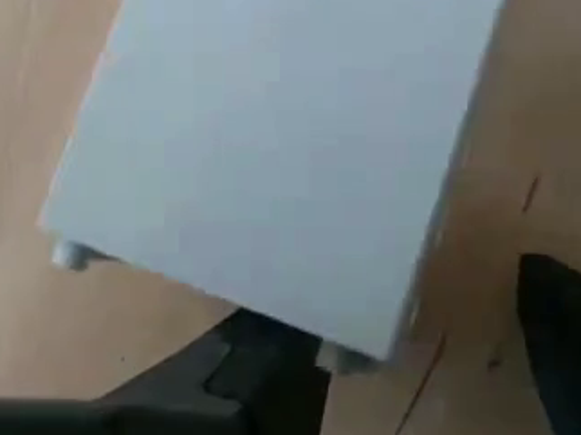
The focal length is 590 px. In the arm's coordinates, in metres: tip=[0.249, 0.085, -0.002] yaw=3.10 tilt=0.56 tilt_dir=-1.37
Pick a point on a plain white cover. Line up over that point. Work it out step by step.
Plain white cover: at (251, 172)
Going straight down, the gripper lands at: (425, 281)
Offset right in the picture ≈ -0.018 m
Offset up in the picture ≈ 0.012 m
Picture right, in the arm's axes = (cos(yaw), sin(yaw)) = (cos(3.10), sin(3.10)) = (-0.999, 0.042)
Picture up, in the arm's axes = (-sin(yaw), cos(yaw)) = (-0.042, -0.999)
Move = offset right × picture right + offset up × picture up = -0.018 × (-0.999, 0.042) + 0.012 × (-0.042, -0.999) = (0.017, -0.013) m
Target = tip + move = (0.249, 0.085) + (0.017, -0.013) = (0.266, 0.072) m
Distance to move = √(0.017² + (-0.013)²) = 0.021 m
Lined up before moving (within 0.02 m)? 0.021 ≥ 0.02, so no
